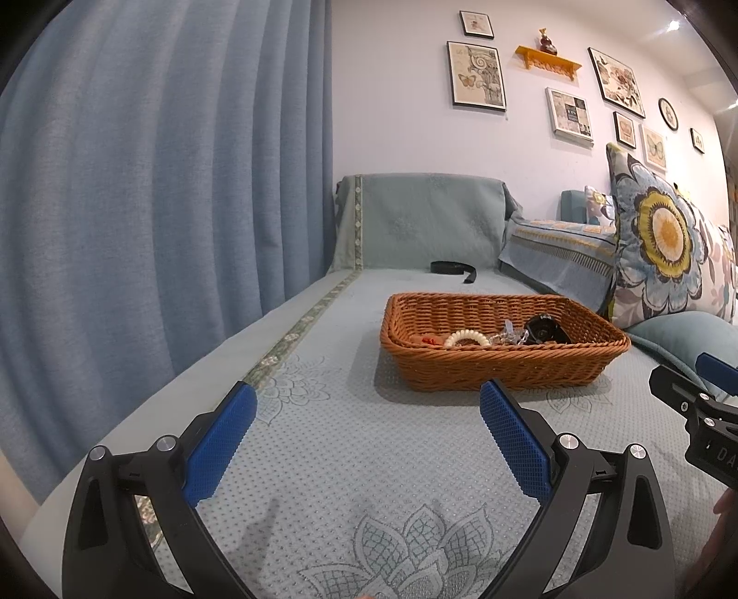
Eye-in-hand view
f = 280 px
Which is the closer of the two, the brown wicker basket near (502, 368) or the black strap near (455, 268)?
The brown wicker basket
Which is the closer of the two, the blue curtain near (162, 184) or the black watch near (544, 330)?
The black watch
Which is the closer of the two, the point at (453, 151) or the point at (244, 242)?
The point at (244, 242)
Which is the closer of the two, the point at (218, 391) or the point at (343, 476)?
The point at (343, 476)
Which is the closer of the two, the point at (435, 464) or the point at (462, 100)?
The point at (435, 464)
